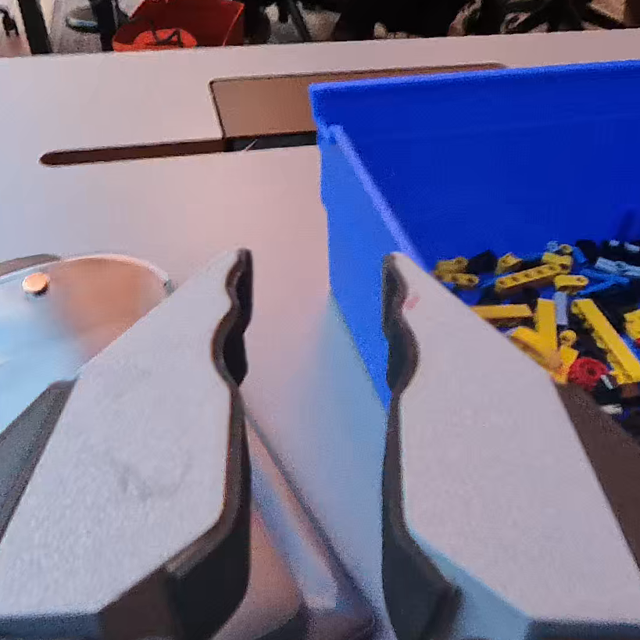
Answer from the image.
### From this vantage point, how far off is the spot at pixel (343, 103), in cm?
26.6 cm

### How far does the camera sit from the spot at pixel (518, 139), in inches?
11.8 in

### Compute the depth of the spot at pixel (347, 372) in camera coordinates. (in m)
0.287 m

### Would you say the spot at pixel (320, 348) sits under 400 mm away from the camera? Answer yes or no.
yes

